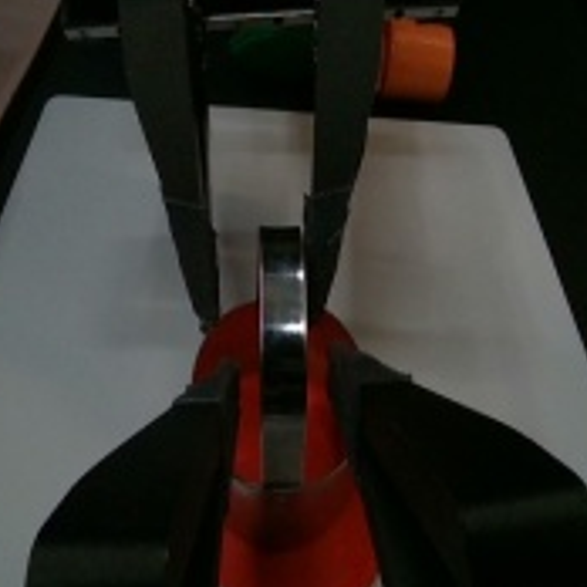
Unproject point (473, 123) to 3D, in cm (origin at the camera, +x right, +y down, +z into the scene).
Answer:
(10.5, -7.5, 31.0)

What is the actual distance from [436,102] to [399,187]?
0.07 meters

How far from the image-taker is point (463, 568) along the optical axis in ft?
0.24

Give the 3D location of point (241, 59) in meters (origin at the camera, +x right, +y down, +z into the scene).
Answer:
(-0.031, -0.105, 0.314)

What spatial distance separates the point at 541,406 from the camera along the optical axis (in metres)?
0.21

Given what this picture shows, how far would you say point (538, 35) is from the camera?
1.212ft

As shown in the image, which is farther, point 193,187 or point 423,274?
point 423,274

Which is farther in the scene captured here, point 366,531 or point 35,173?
point 35,173

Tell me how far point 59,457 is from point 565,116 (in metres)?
0.31

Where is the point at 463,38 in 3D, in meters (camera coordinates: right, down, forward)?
(0.115, -0.130, 0.360)

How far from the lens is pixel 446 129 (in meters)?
0.30

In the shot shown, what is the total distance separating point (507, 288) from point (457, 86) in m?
0.13

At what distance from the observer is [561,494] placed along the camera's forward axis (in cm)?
7.6

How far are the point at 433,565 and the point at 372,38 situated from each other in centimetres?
11.0

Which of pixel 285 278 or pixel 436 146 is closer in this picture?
pixel 285 278

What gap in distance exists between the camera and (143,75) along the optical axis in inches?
6.28

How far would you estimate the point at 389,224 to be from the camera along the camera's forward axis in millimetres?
260

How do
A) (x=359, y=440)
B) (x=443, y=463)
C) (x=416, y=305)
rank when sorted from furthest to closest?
(x=416, y=305) → (x=359, y=440) → (x=443, y=463)

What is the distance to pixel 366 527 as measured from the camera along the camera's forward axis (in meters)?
0.17

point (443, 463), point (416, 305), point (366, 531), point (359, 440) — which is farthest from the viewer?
point (416, 305)

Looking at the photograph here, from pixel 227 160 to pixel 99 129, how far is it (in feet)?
0.24

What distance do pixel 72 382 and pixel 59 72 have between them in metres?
0.17

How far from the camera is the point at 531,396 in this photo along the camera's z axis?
21.5cm
